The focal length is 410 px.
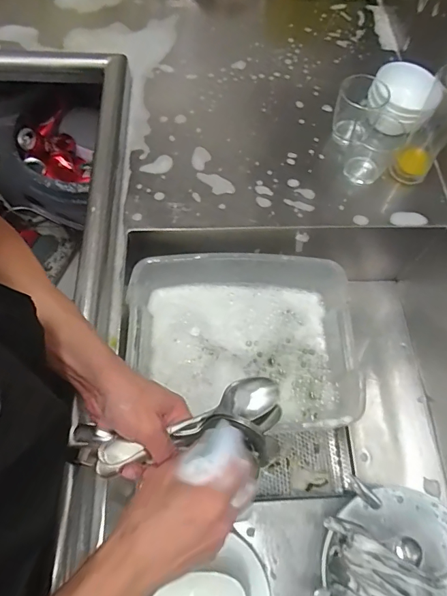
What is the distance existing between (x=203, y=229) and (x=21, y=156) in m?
0.635

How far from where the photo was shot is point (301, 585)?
0.640 metres

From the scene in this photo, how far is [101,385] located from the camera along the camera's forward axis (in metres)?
0.394

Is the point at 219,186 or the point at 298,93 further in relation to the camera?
the point at 298,93

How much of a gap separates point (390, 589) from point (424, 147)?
64.9 cm

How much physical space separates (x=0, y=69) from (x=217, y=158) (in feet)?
1.417

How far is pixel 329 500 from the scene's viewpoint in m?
0.669

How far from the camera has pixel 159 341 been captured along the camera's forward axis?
63.6 centimetres

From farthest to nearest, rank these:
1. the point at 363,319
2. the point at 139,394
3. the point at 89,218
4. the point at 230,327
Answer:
the point at 363,319 → the point at 230,327 → the point at 89,218 → the point at 139,394

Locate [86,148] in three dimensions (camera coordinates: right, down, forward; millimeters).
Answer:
(-366, -401, 1072)

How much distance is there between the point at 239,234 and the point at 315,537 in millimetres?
479

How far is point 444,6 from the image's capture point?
0.673m

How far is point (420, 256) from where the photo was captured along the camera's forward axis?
721 mm

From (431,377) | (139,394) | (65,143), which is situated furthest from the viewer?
(65,143)

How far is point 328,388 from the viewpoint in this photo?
61.6 cm

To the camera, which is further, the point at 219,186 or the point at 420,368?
the point at 420,368

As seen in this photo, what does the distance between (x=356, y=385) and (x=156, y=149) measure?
0.497 m

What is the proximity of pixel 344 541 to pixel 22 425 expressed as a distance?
0.492 m

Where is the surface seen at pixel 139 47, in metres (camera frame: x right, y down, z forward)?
(-0.171, -0.508, 0.794)

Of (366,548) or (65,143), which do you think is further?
(65,143)

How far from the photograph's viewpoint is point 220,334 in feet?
2.126

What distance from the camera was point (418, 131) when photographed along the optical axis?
64.9 cm

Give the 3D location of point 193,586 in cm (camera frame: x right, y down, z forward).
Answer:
(-3.9, 36.7, 55.1)
